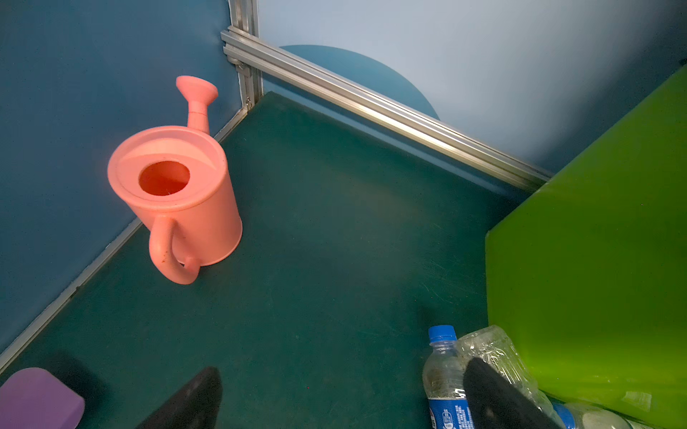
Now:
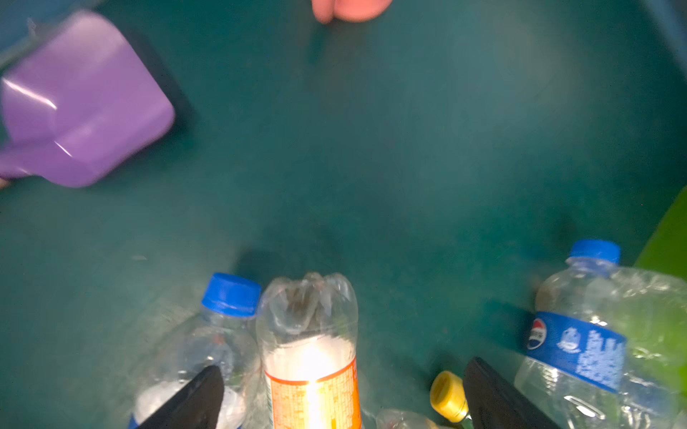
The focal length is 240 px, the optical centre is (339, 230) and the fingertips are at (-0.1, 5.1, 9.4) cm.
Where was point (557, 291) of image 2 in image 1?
[432, 373]
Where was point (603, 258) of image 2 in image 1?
[446, 338]
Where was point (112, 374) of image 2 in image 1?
out of view
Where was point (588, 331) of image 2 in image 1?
[454, 407]
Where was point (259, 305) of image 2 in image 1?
out of view
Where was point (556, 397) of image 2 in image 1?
out of view
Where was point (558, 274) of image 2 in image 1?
[429, 358]
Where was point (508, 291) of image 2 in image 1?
[400, 391]
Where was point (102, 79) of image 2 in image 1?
[28, 408]
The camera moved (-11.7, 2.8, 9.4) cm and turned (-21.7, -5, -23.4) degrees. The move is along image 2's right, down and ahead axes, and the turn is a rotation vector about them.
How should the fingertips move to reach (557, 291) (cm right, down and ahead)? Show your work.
In image 1: (432, 373)
Lens distortion: small
With the camera's turn undone = (432, 373) rotated by (21.7, 5, 23.4) degrees = (400, 297)
Disparity in x = 400 − 557 = -157 px
Pixels from centre = 400 − 339 = 61 px
Depth = (focal length × move right − pixels from centre × move ahead) / disparity = (240 × (-11.7) − 61 × 9.4) / (-157) = (-2808 − 573.4) / (-157) = -3381.4 / (-157) = 21.5 cm
Right of the camera ≈ 19.6 cm
Down from the camera ≈ 5.0 cm
From the fingertips = (right, down, depth) − fingertips = (19.6, 5.0, 21.5) − (-0.1, 5.1, 9.4) = (19.7, -0.1, 12.1) cm
If I closed now, would that point be between the fingertips? no
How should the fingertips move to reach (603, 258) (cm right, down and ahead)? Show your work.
In image 1: (446, 338)
Lens distortion: small
With the camera's turn undone = (446, 338) rotated by (21.7, 5, 23.4) degrees = (427, 278)
Disparity in x = 427 − 603 = -176 px
Pixels from centre = 427 − 339 = 88 px
Depth = (focal length × move right − pixels from centre × move ahead) / disparity = (240 × (-11.7) − 88 × 9.4) / (-176) = (-2808 − 827.2) / (-176) = -3635.2 / (-176) = 20.7 cm
Right of the camera ≈ 22.8 cm
Down from the camera ≈ 2.1 cm
From the fingertips = (right, down, depth) − fingertips = (22.8, 2.1, 20.7) − (-0.1, 5.1, 9.4) = (22.9, -3.0, 11.3) cm
If I closed now, would that point be between the fingertips? no
